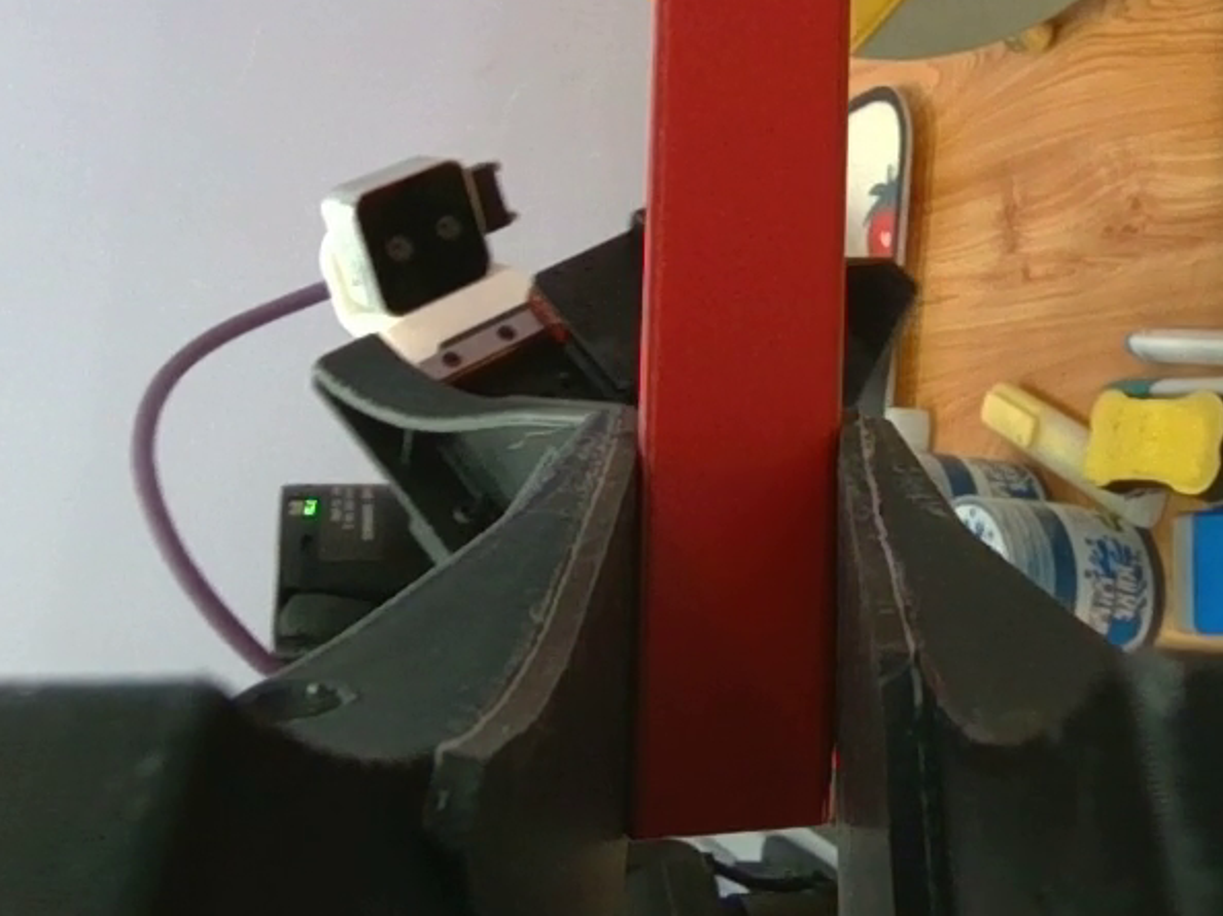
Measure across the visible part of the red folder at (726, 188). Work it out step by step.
Real size ~ 1.9 cm
Endpoints: (649, 186), (842, 192)
Size in pixels = sqrt((842 - 649)**2 + (192 - 186)**2) = 193 px
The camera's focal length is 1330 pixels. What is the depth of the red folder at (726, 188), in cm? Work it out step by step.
Distance from the camera = focal length * real size / size in pixels = 1330 * 1.9 / 193 = 13.1 cm
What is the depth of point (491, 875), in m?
0.056
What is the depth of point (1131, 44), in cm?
58.0
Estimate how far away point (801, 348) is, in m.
0.126
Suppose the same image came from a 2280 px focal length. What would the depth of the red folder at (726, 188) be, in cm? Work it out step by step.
Distance from the camera = focal length * real size / size in pixels = 2280 * 1.9 / 193 = 22.4 cm
